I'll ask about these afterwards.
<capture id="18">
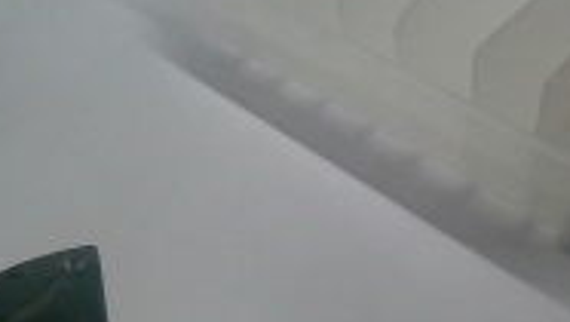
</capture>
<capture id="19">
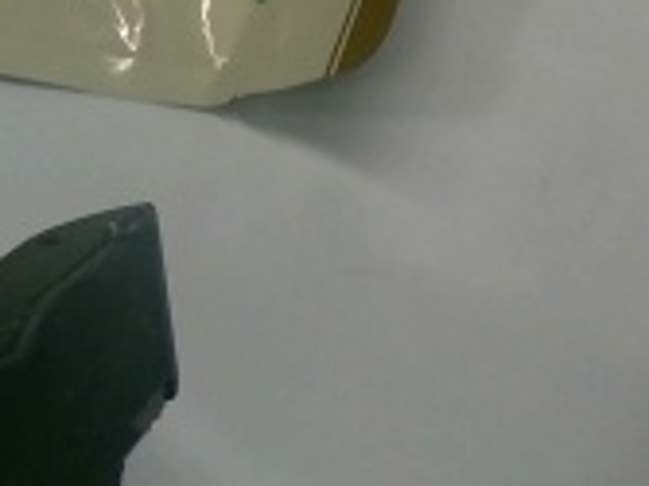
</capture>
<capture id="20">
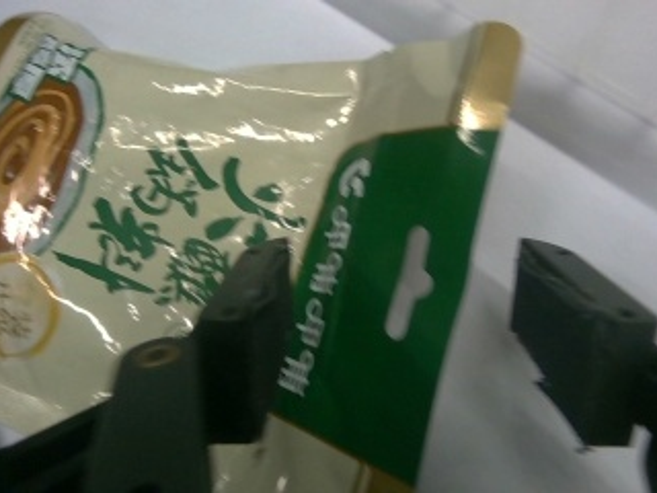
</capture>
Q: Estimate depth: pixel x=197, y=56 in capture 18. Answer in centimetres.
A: 31.8
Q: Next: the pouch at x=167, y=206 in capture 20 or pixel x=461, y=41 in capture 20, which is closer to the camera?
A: pixel x=461, y=41 in capture 20
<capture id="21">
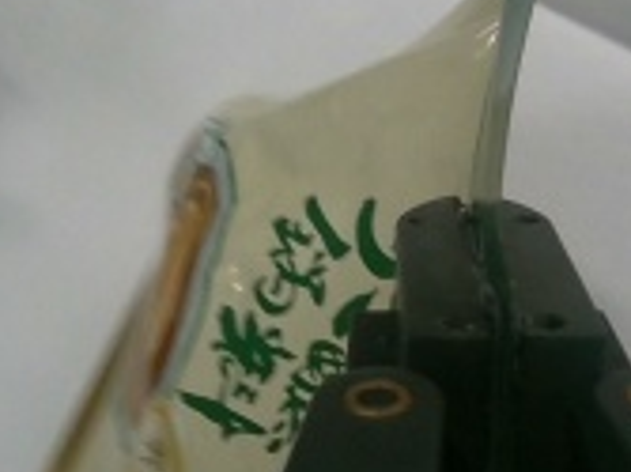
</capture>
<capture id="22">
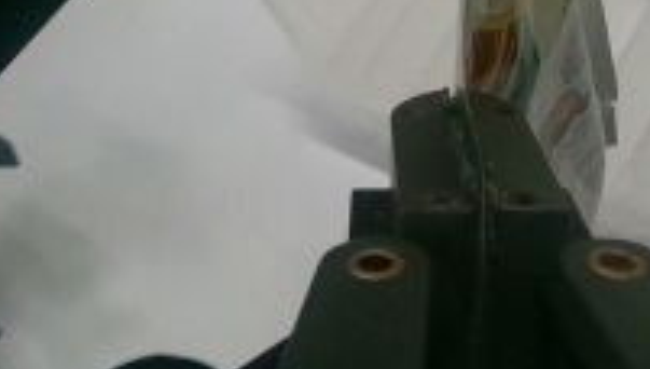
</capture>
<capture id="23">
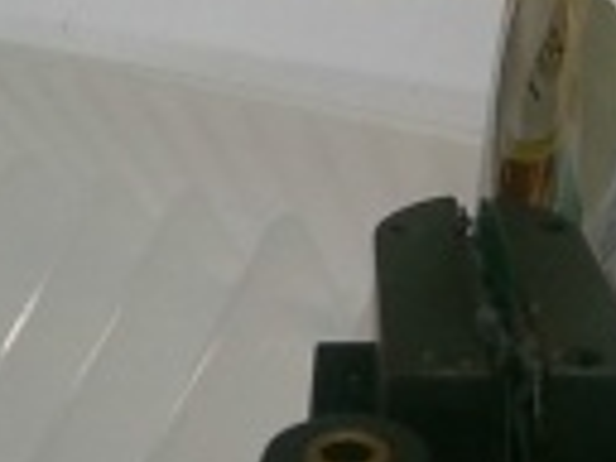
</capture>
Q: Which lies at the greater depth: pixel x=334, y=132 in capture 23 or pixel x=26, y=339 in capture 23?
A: pixel x=26, y=339 in capture 23
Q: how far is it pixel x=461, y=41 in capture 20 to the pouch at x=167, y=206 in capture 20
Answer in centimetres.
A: 9.0
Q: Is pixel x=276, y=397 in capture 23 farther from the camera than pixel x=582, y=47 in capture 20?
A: Yes
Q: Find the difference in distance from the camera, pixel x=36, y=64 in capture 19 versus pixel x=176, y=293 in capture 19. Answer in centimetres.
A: 3.1
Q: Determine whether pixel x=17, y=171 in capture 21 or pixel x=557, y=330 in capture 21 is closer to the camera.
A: pixel x=557, y=330 in capture 21
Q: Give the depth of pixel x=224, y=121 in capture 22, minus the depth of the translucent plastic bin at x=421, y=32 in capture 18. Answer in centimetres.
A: 23.1
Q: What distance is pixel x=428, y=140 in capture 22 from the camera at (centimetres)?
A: 10.4
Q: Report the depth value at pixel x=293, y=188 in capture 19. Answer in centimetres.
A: 16.8
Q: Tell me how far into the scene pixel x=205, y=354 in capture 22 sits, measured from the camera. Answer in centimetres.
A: 36.8
